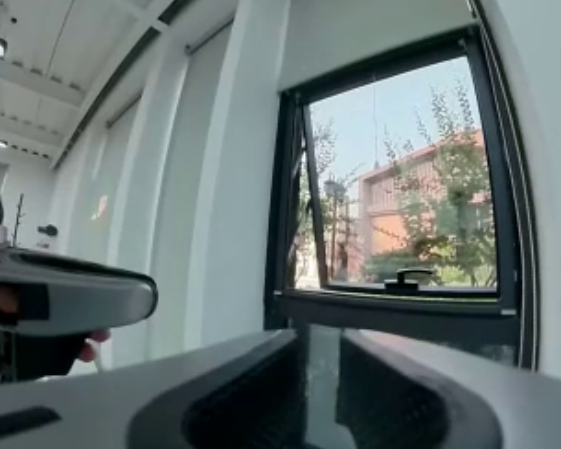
Which of the spot at (124, 120) and the spot at (392, 310) is at the greater distance from the camera?
(A) the spot at (392, 310) (B) the spot at (124, 120)
(B) the spot at (124, 120)
Which of the spot at (81, 194) and the spot at (166, 203) is at the greater distance from the camera?
(A) the spot at (166, 203) (B) the spot at (81, 194)
(B) the spot at (81, 194)
Which of the spot at (532, 249) and the spot at (335, 87) is at the greater distance from the camera?
(A) the spot at (532, 249) (B) the spot at (335, 87)
(B) the spot at (335, 87)
Tell me the distance from the viewpoint to the spot at (144, 269).
(A) 3 ft (B) 9 ft (C) 2 ft (D) 5 ft
(D) 5 ft
What's the 3D distance the spot at (144, 269) to the spot at (81, 194)?
(A) 5 ft (B) 3 ft (C) 2 ft (D) 7 ft
(D) 7 ft
